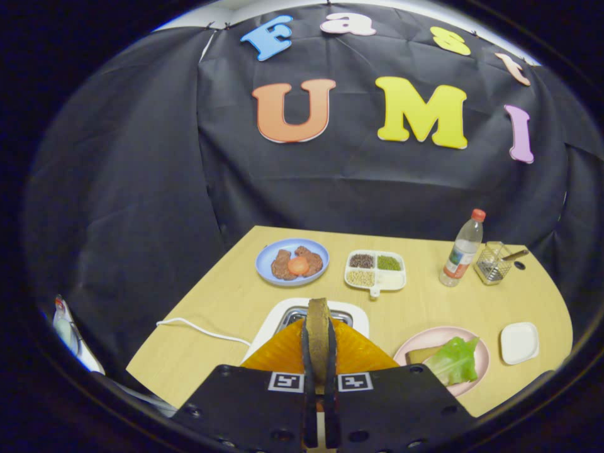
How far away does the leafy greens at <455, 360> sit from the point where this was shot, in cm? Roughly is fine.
Approx. 19 cm.
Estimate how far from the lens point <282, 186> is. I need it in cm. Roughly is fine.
Approx. 77 cm.
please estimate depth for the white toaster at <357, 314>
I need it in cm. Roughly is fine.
Approx. 21 cm.
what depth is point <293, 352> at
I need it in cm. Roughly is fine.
Approx. 9 cm.
